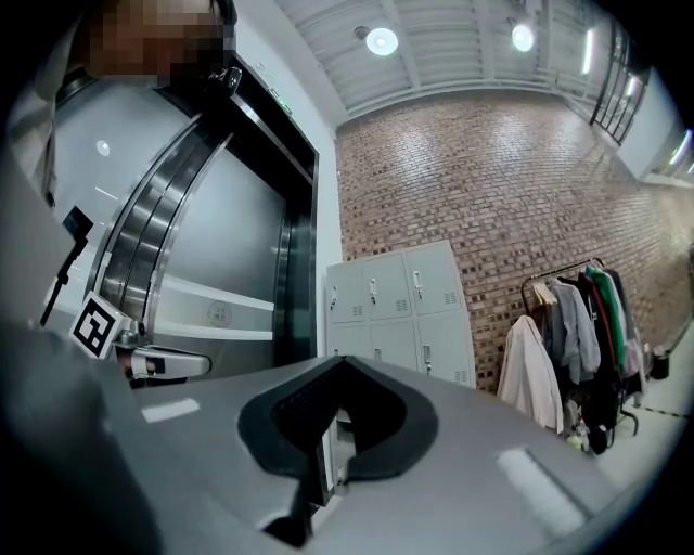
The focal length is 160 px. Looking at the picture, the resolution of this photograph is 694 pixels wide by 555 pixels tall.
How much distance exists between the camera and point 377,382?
0.071 meters

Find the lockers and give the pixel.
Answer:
(401, 308)

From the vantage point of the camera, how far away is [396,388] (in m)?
0.063

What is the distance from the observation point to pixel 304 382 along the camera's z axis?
6.8 cm
